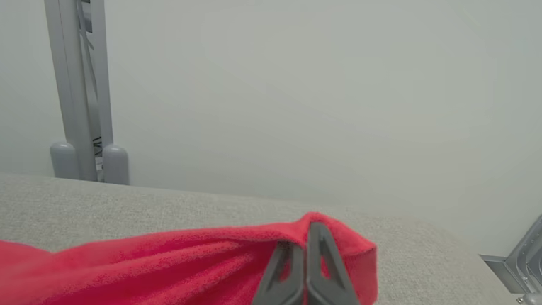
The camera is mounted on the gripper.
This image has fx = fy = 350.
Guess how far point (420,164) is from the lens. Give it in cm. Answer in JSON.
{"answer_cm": 65.8}
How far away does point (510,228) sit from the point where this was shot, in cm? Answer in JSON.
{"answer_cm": 74.6}
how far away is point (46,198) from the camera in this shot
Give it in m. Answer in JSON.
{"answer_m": 0.297}
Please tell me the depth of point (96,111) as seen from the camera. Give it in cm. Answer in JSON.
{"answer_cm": 60.0}
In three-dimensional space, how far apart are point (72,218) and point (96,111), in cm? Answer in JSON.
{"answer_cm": 36.3}
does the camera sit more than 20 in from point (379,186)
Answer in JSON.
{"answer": true}
